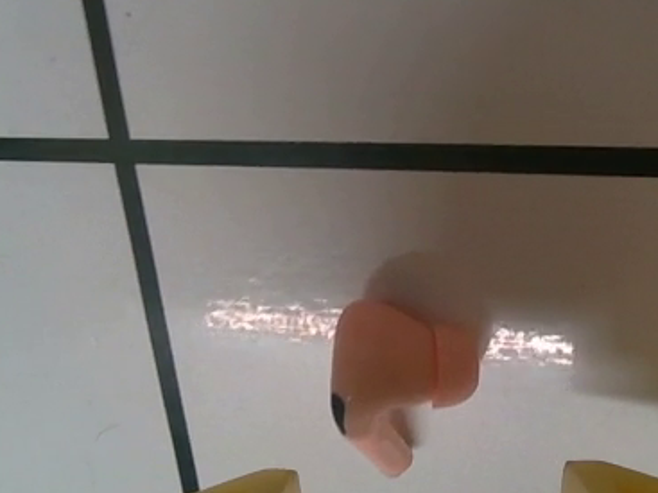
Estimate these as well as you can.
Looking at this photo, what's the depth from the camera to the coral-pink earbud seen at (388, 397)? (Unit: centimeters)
around 10.1 cm
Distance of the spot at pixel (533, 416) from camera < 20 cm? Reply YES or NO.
YES
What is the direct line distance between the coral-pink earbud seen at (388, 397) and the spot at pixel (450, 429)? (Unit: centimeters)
around 2.0 cm
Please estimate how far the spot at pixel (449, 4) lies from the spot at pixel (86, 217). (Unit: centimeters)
around 7.0 cm
